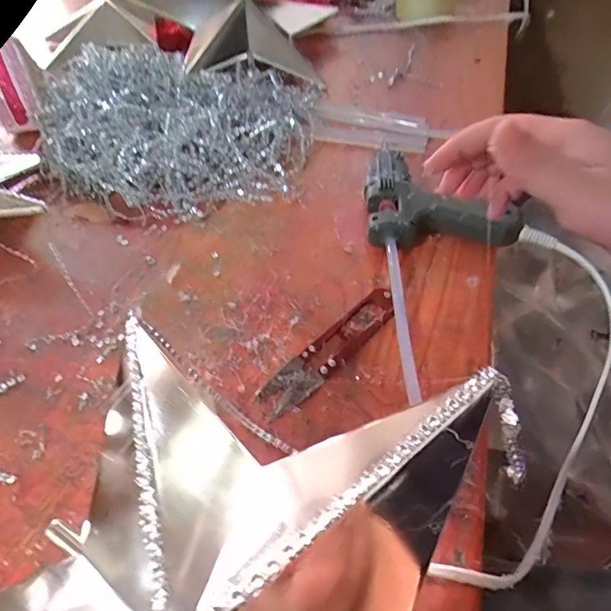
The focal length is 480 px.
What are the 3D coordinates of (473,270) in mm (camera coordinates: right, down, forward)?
(122, -26, 346)

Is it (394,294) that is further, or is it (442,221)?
(442,221)

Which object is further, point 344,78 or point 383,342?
point 344,78

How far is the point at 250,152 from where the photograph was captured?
0.436 metres

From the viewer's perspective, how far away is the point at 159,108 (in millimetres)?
448

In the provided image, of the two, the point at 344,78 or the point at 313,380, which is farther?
the point at 344,78

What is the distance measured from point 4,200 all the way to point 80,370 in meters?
0.143

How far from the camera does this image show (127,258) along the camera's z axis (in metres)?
0.374

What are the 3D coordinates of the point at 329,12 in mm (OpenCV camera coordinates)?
(28, -342, 555)

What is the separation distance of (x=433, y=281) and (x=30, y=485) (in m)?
0.281

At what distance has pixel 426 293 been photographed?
335mm

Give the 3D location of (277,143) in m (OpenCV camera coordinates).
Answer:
(-0.026, -0.150, 0.442)

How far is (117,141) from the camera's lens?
0.431 m

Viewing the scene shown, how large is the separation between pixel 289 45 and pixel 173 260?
1.099 ft

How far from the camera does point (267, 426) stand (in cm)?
27.7

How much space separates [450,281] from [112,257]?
0.260 m

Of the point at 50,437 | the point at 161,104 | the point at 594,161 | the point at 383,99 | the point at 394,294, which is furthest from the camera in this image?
the point at 383,99

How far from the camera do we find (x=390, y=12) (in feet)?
2.118

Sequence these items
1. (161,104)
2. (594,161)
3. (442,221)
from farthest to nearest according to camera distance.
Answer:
(161,104) → (442,221) → (594,161)

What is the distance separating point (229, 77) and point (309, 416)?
0.379 m

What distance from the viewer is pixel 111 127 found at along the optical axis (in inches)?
17.24

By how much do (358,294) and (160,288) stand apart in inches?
5.71

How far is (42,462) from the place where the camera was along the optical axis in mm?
269
